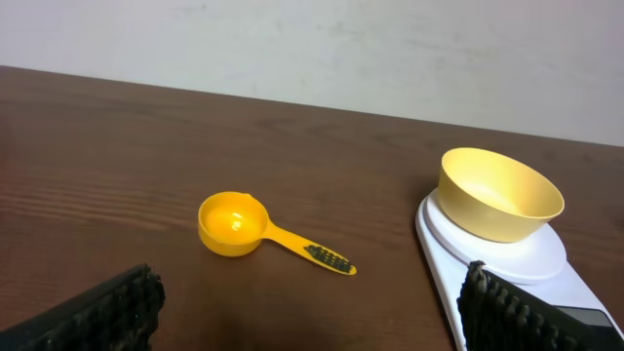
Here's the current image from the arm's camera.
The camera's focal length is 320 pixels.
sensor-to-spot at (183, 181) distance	368 mm
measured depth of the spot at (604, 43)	555 mm
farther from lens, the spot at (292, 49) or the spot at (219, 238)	The spot at (292, 49)
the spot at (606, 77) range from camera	591 mm
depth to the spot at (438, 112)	625 mm
